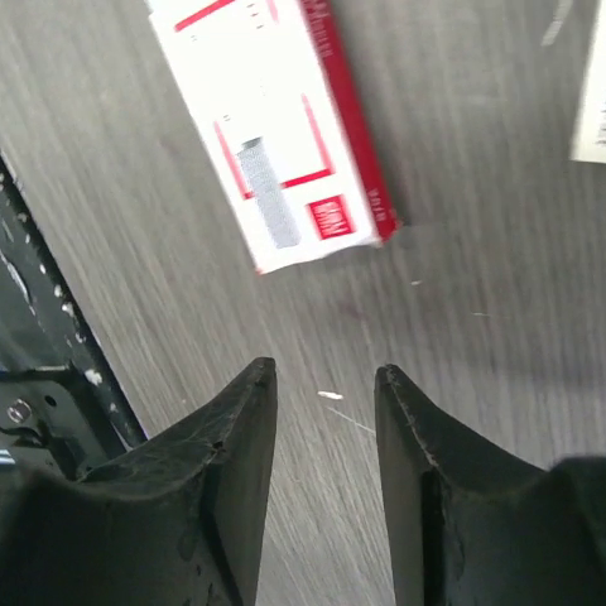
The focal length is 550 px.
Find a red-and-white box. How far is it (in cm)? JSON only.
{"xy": [253, 51], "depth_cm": 11.9}
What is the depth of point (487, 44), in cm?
11.7
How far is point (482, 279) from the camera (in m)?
0.145
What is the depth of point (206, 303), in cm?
18.4
